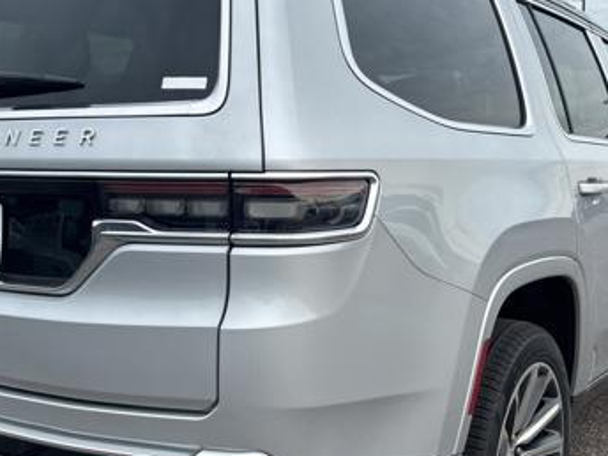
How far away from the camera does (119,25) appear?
2.04 metres

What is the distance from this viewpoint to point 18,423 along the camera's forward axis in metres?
1.94

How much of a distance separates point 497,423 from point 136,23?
1.38 m

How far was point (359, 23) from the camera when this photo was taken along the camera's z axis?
2081 millimetres

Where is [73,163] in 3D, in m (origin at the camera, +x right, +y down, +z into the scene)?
(-0.51, -0.14, 1.88)

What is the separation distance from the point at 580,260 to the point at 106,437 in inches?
67.2

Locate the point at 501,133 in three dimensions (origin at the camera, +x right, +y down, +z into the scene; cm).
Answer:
(57, -28, 250)

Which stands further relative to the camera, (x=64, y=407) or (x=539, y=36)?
(x=539, y=36)

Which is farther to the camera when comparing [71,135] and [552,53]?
[552,53]

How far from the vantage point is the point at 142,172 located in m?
1.80

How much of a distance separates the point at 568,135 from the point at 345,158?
1.40m

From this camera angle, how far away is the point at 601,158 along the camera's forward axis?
10.4ft

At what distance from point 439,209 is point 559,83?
128cm

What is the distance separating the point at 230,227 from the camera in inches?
69.1

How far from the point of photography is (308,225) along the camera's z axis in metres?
1.77

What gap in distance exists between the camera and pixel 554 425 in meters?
2.73

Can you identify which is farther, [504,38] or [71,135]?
[504,38]

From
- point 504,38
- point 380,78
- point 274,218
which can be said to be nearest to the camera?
point 274,218

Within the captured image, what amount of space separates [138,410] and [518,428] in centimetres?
124

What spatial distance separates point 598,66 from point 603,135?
0.43 metres

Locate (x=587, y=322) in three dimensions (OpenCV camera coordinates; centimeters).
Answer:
(97, 32, 296)

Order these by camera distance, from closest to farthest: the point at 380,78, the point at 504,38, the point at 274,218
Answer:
the point at 274,218
the point at 380,78
the point at 504,38

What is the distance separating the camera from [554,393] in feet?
8.91
